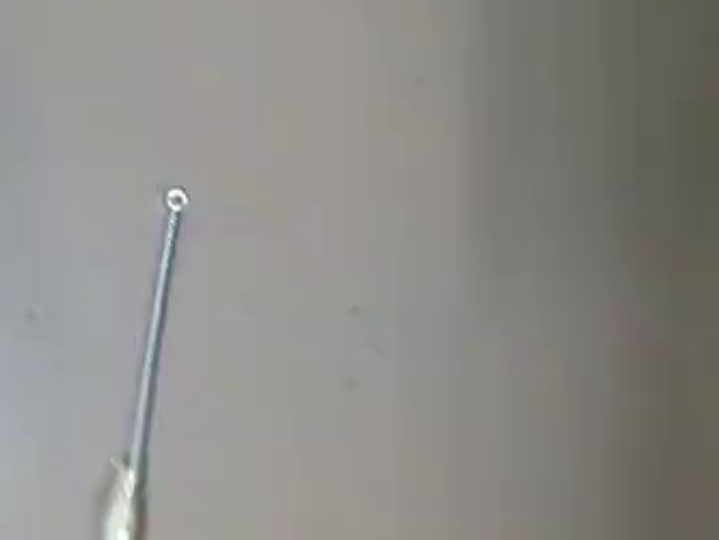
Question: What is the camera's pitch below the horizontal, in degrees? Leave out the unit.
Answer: 79

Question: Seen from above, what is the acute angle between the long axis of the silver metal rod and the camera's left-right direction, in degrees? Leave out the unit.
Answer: 78

